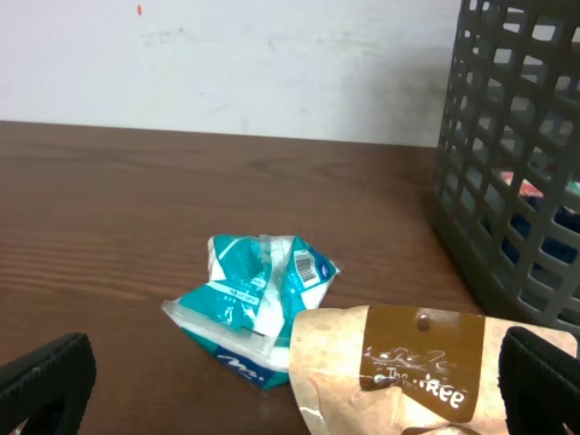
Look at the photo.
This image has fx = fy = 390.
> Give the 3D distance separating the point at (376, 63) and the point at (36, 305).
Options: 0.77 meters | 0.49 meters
0.49 meters
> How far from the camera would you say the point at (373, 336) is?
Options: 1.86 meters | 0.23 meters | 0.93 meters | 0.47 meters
0.23 meters
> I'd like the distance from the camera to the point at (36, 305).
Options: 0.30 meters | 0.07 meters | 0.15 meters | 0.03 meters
0.30 meters
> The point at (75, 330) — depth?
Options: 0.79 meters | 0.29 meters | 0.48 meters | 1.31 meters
0.29 meters
